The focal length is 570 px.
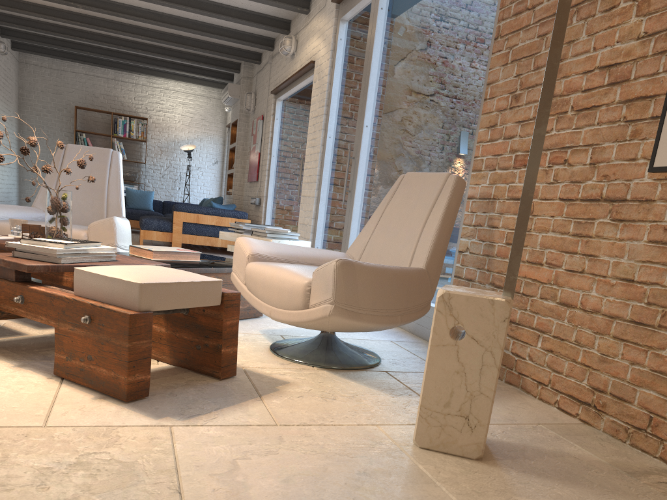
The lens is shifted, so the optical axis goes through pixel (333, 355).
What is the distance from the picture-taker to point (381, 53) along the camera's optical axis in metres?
4.67

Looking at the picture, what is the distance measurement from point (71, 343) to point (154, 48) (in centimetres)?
885

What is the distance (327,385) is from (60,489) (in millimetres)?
1269

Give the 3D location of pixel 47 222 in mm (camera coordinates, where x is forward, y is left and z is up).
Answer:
(2741, 1379, 645)

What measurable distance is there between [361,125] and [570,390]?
3339mm

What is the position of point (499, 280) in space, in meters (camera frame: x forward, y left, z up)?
(2.90, -0.85, 0.38)

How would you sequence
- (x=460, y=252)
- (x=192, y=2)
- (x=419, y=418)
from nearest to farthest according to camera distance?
1. (x=419, y=418)
2. (x=460, y=252)
3. (x=192, y=2)

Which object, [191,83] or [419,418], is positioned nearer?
[419,418]

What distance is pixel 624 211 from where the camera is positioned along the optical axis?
7.13ft

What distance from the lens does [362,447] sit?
5.87 feet

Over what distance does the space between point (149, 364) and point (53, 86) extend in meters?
11.4

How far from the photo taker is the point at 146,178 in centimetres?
1185

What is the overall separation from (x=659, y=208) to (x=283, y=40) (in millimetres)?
6012

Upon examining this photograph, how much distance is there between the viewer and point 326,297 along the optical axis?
2.33 metres

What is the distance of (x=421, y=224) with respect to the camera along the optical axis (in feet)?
9.47

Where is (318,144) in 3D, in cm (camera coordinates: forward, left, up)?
(587, 15, 218)

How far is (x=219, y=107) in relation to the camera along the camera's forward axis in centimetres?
1194

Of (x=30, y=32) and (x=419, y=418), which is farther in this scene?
(x=30, y=32)

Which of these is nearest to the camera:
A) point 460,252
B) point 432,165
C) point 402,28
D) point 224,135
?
point 460,252

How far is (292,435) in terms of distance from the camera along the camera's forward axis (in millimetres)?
1814

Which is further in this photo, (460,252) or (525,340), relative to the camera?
(460,252)

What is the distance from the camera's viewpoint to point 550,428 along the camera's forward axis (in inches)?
86.9

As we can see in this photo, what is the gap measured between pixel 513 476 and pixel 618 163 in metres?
1.34
